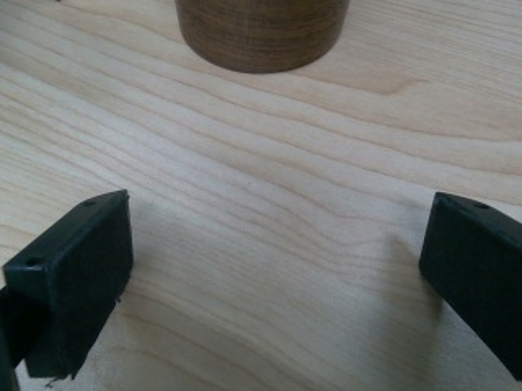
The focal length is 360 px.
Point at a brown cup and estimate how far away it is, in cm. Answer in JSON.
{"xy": [255, 36], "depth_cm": 12.1}
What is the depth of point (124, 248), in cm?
8.5
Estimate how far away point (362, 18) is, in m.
0.152
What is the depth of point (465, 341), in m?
0.093
